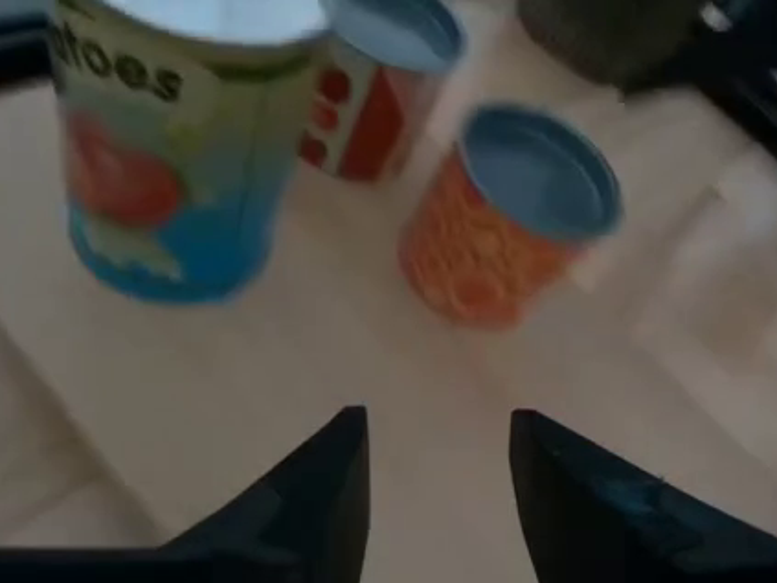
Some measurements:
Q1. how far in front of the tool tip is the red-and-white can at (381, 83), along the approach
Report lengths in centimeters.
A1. ~13.6 centimeters

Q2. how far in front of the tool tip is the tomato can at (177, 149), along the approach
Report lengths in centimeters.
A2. ~4.9 centimeters

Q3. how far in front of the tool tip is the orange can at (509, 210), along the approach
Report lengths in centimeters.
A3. ~9.6 centimeters

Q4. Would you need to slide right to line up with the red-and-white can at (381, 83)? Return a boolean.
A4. False

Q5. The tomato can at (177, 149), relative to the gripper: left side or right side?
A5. Left

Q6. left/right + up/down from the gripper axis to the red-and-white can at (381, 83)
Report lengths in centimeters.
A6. 1.5 centimeters left, 6.8 centimeters up

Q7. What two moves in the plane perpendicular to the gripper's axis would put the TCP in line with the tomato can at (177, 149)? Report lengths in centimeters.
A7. 6.1 centimeters left, 4.9 centimeters up

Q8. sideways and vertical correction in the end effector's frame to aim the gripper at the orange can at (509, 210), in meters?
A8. 0.027 meters right, 0.028 meters up

